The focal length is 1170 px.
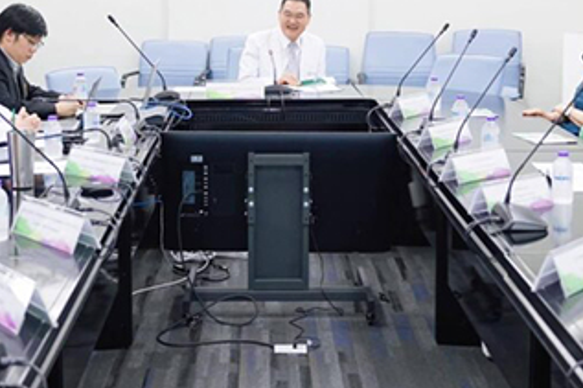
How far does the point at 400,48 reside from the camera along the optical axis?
7.96 metres

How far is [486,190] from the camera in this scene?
120 inches

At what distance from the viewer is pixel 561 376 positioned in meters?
2.10

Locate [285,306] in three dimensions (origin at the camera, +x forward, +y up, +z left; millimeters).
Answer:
(4574, -436, 21)

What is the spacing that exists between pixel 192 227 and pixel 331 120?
1.04 m

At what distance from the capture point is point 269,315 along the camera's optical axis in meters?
4.47

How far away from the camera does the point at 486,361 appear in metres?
3.96

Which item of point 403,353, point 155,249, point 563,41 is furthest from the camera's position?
point 563,41

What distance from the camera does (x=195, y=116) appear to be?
5249 mm

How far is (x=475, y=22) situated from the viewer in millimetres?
8293

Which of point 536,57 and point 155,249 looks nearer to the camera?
point 155,249

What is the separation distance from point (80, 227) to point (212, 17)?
5799 mm

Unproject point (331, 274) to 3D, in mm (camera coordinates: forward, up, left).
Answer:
(5115, -352, -177)

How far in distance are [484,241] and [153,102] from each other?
279 cm

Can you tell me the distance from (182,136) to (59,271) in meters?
2.13

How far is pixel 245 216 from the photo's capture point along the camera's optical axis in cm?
456

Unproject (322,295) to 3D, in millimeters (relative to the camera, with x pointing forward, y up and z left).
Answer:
(4425, -381, -118)

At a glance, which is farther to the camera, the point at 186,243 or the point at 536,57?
the point at 536,57

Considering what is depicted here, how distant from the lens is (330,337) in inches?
166

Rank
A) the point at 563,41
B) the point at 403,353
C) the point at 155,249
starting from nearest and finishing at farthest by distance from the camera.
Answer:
the point at 403,353
the point at 155,249
the point at 563,41

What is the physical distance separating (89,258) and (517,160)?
182cm

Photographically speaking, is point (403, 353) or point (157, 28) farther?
point (157, 28)

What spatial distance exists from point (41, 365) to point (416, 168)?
238 centimetres
